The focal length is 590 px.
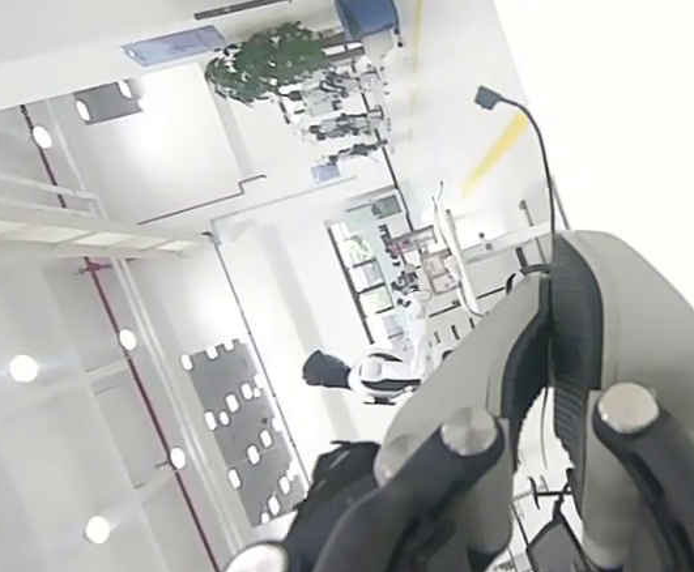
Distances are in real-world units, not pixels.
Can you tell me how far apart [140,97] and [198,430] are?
3.801 meters

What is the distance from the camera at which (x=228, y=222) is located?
7.492 m

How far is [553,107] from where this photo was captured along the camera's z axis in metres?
0.599

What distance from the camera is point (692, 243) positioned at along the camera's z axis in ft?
1.273

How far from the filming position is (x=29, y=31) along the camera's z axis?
5.378 metres

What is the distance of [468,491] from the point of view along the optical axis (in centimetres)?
8.6

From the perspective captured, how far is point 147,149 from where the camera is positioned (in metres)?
7.523

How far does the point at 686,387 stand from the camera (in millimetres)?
87

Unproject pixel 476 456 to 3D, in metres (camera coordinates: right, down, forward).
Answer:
(0.019, 0.025, 0.085)

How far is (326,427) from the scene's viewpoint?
739.4 cm

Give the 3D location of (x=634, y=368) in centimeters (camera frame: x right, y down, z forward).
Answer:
(4.9, 1.5, 9.1)

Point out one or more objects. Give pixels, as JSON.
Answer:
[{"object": "thin black zip tie", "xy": [549, 183]}]

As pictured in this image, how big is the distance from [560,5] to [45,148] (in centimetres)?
781.4

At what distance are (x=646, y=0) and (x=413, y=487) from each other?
1.292ft

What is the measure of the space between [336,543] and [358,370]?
3.058m
